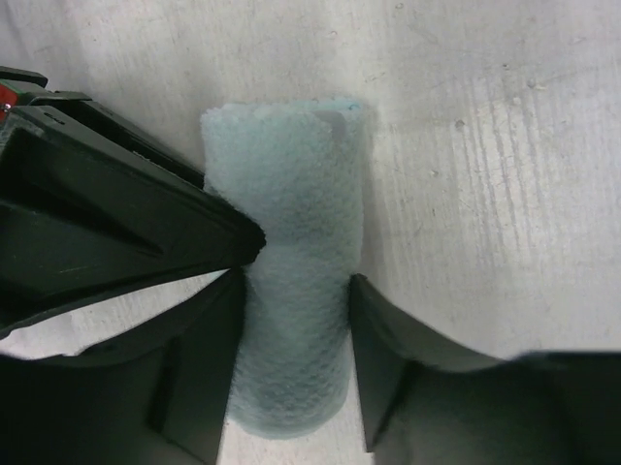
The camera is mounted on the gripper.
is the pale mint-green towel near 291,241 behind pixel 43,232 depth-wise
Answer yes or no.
yes
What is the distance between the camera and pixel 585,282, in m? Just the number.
0.150
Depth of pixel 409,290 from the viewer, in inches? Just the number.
6.5
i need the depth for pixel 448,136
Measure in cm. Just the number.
14.7
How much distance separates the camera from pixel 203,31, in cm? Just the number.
15.6
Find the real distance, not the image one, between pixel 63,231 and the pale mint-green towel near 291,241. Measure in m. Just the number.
0.072
